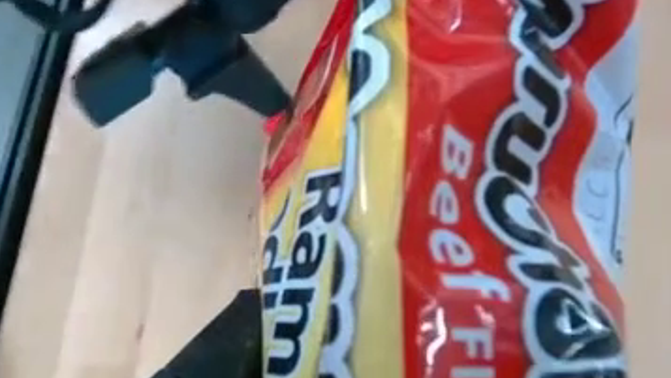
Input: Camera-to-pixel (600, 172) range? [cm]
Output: About 7.4 cm.
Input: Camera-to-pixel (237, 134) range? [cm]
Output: About 30.0 cm.
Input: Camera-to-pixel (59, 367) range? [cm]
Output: About 27.2 cm.
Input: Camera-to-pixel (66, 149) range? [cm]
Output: About 33.1 cm.
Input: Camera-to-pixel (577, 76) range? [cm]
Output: About 7.6 cm.
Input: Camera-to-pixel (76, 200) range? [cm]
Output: About 31.3 cm.
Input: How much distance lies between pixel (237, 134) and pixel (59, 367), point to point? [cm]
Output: Best guess: 14.1 cm.
